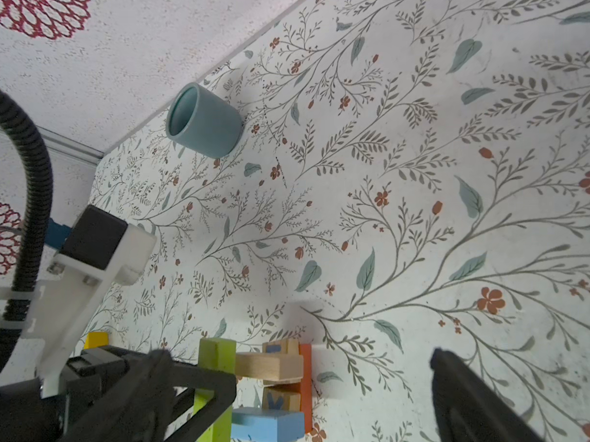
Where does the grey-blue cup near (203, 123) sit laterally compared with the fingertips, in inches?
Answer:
Left by 4.7 inches.
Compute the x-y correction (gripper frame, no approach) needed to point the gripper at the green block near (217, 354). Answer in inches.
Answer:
Left by 2.3 inches / down by 4.6 inches.
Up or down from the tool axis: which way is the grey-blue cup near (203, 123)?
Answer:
Down.
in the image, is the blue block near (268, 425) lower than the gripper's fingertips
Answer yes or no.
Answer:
Yes.
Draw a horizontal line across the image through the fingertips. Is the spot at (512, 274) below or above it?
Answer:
Above.
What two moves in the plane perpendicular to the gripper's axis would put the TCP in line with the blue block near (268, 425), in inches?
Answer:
Left by 0.8 inches / down by 5.7 inches.
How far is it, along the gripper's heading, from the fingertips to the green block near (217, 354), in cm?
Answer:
Approx. 9.5 centimetres.
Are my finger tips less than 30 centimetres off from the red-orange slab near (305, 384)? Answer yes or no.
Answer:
Yes.
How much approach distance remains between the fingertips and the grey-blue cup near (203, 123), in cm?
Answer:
Approx. 33.2 centimetres.
